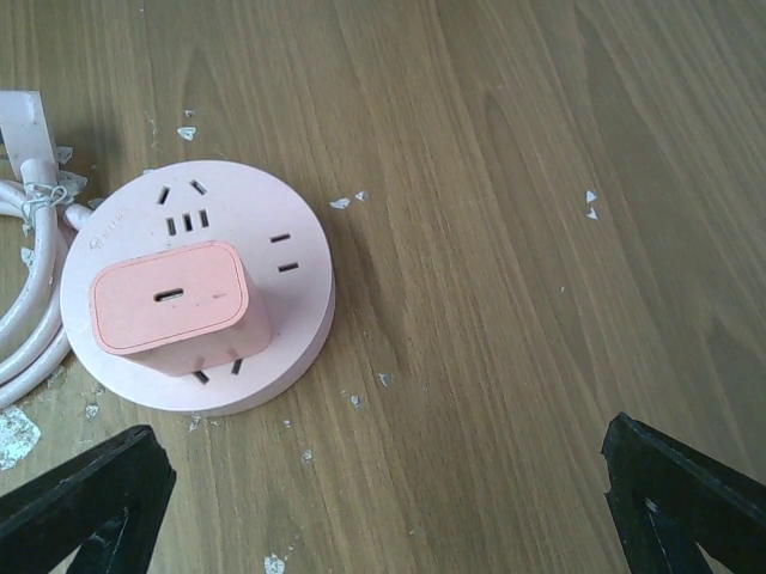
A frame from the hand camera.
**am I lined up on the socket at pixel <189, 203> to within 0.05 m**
nope

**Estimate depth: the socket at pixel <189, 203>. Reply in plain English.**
Its depth is about 0.185 m.

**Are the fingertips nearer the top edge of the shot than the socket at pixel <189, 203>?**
Nope.

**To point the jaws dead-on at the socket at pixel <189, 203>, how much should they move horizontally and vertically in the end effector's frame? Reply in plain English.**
It's 0.078 m to the left and 0.020 m up.

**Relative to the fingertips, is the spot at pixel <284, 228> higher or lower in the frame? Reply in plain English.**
The spot at pixel <284, 228> is higher in the frame.

